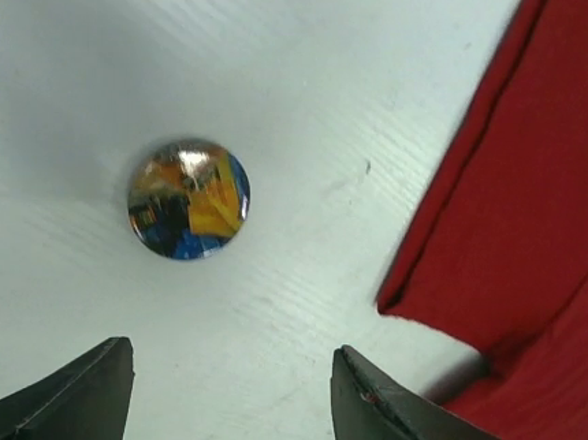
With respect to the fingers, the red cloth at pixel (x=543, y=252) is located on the right.
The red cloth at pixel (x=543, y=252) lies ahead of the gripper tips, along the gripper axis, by 107 mm.
